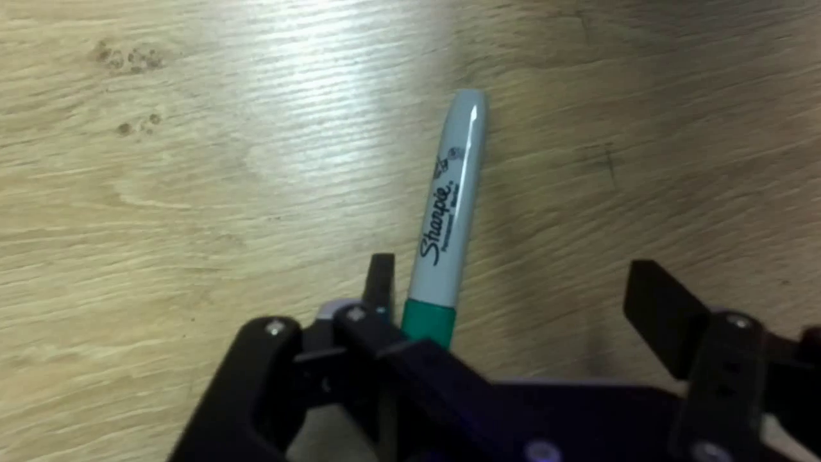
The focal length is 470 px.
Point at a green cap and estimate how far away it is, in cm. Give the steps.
Location: (428, 319)
Edge pixels: (403, 318), (453, 329)
Size in pixels = sqrt((453 - 403)^2 + (329 - 318)^2) = 51 px
Actual size: about 2.0 cm
Depth = focal length * actual size / size in pixels = 470 * 2.0 / 51 = 18.4 cm
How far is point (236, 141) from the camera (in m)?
0.187
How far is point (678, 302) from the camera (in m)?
0.130
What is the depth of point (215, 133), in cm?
18.7
